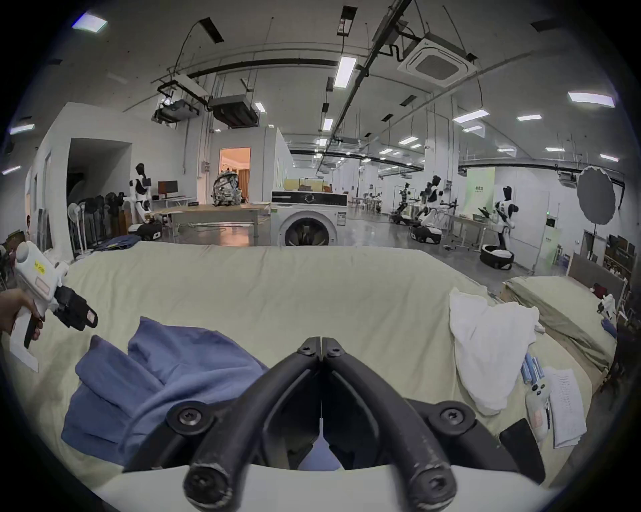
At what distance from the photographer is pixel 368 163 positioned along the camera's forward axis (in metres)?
6.87

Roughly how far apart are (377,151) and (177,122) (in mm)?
7666

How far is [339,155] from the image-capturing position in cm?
681.4

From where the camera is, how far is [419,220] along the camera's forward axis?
4068mm

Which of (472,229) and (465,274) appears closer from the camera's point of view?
(465,274)

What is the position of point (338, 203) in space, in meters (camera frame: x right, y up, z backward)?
(0.139, 0.400, -1.411)

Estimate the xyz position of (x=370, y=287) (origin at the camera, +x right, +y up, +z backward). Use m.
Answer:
(0.151, -0.095, -0.562)

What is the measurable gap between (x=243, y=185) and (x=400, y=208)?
5626mm

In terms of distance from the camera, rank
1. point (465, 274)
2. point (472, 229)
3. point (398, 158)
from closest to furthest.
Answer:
point (465, 274)
point (472, 229)
point (398, 158)

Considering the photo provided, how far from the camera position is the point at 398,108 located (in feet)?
20.20

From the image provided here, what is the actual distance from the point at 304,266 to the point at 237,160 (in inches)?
263.64

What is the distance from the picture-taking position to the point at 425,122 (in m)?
5.17

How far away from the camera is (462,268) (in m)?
2.48

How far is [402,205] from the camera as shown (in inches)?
246.04

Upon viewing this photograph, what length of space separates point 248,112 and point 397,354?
634.9cm

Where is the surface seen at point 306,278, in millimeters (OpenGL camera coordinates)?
(-44, -71, -599)

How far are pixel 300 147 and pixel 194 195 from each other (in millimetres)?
4754

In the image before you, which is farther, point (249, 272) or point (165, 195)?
point (165, 195)

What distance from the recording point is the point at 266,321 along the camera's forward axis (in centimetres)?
38.8

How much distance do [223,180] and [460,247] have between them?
478.8 cm

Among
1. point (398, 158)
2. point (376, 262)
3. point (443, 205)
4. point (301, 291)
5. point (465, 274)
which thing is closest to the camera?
point (301, 291)

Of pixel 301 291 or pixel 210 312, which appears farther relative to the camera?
pixel 301 291

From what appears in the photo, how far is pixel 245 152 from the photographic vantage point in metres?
5.55
